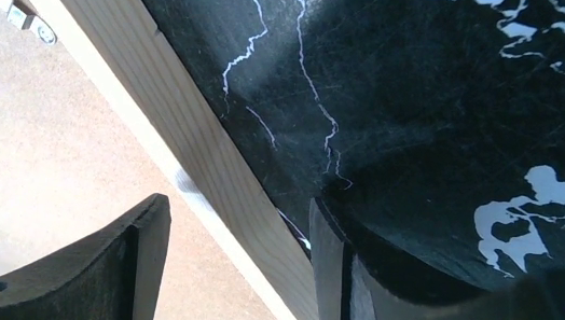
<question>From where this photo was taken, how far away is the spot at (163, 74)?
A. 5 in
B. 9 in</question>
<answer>A. 5 in</answer>
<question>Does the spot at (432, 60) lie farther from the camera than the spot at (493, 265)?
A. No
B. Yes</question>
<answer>A. No</answer>
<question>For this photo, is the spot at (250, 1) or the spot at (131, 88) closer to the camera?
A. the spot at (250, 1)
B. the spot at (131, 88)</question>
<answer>A. the spot at (250, 1)</answer>
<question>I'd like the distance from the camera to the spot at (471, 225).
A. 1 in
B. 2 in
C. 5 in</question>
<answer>C. 5 in</answer>
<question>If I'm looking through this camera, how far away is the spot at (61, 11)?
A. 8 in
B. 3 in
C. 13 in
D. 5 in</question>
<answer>D. 5 in</answer>
